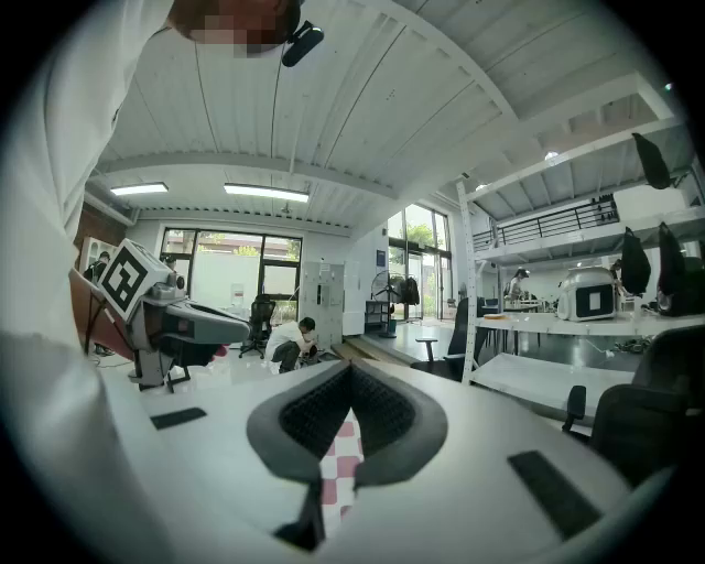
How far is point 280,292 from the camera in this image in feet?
12.253

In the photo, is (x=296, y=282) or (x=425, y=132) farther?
(x=296, y=282)

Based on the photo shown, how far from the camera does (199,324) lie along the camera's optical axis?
0.143 meters

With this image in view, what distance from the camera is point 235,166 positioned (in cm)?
155.0

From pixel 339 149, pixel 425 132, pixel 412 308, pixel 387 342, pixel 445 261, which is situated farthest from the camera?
pixel 445 261

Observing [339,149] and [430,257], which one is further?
[430,257]

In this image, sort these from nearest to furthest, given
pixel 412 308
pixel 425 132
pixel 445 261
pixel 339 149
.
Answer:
pixel 425 132, pixel 339 149, pixel 412 308, pixel 445 261

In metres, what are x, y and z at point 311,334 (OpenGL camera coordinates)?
(-0.816, -1.112, -3.227)

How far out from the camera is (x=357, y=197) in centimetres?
276.0

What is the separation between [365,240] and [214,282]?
380.9 centimetres

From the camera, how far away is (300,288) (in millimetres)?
3713

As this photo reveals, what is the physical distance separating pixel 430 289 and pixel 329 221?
4078mm

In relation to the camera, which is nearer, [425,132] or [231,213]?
[425,132]

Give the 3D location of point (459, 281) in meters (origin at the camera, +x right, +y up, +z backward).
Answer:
(4.205, -0.070, -5.764)

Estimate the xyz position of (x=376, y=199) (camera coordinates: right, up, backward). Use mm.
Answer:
(448, 1443, -2813)

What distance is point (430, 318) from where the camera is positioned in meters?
5.371

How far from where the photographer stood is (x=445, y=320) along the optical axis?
16.463ft

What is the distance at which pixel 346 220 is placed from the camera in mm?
3669

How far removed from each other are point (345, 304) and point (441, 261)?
13.781ft

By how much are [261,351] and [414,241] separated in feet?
17.772

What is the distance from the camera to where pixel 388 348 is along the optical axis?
2657mm

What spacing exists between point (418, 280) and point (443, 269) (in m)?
1.322

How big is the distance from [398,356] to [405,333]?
51.92 inches
